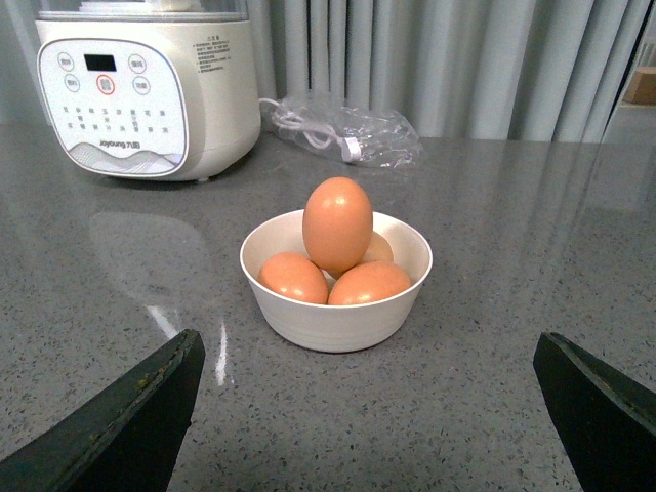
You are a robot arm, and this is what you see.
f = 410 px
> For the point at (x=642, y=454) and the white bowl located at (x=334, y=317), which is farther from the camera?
Looks like the white bowl located at (x=334, y=317).
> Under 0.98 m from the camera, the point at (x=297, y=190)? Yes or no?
Yes.
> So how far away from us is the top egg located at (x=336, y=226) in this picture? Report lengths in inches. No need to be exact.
Roughly 9 in.
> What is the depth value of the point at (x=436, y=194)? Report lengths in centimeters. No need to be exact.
Somewhere near 46 cm.
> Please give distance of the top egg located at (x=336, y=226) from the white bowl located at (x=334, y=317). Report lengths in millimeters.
roughly 53 mm
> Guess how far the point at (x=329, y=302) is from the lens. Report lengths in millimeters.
Roughly 236 mm from the viewpoint.
